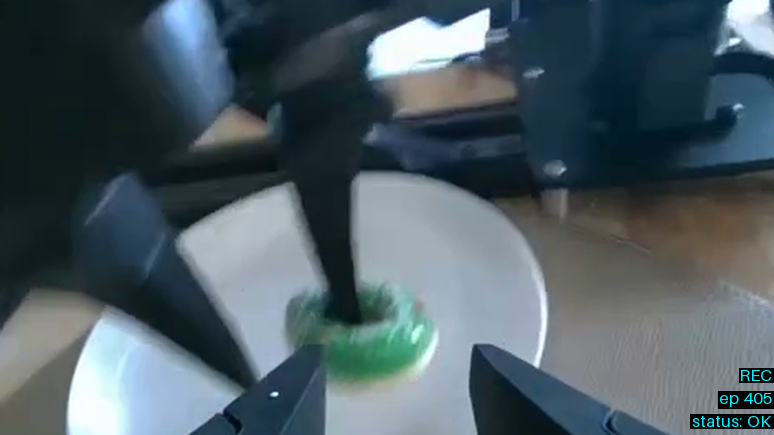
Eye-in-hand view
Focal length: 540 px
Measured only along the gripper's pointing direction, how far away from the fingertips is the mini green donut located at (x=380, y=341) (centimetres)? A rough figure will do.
4 cm
